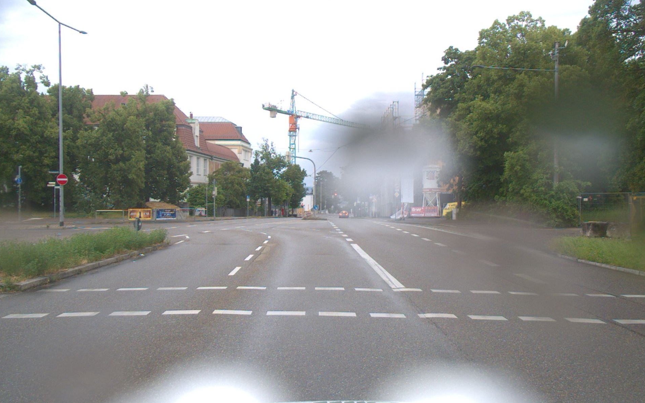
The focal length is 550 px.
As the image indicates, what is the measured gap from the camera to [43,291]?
10.2m

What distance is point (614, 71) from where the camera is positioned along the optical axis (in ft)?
58.4

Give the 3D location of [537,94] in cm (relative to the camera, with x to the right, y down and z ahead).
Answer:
(1420, -672, 3596)

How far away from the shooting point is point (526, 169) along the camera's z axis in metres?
35.2

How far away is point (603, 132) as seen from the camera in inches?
777

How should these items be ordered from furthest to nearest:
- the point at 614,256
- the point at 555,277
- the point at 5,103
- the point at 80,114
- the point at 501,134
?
the point at 80,114 → the point at 5,103 → the point at 501,134 → the point at 614,256 → the point at 555,277

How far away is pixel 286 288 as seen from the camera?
9.69 metres

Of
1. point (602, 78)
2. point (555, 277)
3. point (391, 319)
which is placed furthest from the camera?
point (602, 78)

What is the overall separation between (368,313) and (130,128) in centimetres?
4644

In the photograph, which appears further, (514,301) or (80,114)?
(80,114)

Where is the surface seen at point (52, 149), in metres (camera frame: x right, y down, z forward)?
(-24.35, -4.46, 49.50)

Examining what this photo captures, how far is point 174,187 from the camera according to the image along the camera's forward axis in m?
61.3

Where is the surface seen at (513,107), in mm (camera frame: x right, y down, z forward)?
(13024, -6116, 37148)

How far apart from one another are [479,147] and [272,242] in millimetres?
25111

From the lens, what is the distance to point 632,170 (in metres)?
19.9

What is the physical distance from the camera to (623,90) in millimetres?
18326

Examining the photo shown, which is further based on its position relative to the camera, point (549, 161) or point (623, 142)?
point (549, 161)

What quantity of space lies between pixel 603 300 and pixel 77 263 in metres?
10.8

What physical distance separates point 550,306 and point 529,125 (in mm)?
30784

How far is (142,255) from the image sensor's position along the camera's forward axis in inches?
632

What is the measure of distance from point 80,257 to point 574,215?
29.9 meters

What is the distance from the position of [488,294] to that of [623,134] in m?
15.0

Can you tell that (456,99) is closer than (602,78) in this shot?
No
